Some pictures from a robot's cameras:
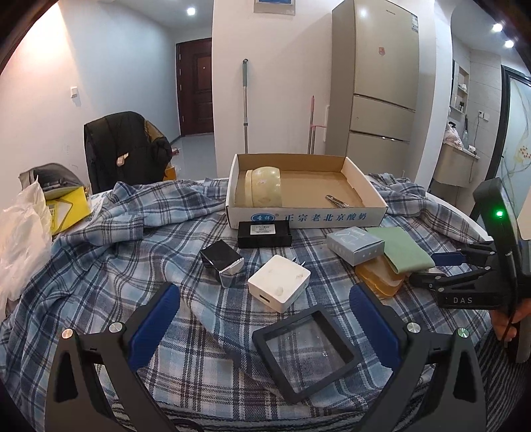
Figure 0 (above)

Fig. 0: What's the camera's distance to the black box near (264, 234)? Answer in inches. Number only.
9.9
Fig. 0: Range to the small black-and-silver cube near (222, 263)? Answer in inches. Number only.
7.7
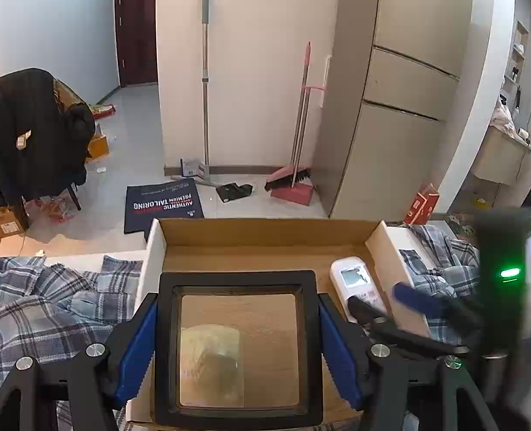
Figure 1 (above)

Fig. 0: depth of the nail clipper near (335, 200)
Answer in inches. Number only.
13.3
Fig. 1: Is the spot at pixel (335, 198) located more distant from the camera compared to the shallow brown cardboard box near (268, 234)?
Yes.
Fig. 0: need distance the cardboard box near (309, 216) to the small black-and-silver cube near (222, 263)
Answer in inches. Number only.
5.3
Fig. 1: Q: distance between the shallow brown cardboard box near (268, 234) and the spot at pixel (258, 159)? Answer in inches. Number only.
56.7
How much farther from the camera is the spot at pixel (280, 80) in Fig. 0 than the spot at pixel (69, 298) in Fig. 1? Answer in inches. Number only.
43.4
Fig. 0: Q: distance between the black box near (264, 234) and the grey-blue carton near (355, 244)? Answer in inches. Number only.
4.3
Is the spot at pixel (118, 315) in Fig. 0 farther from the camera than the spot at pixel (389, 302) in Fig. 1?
No.
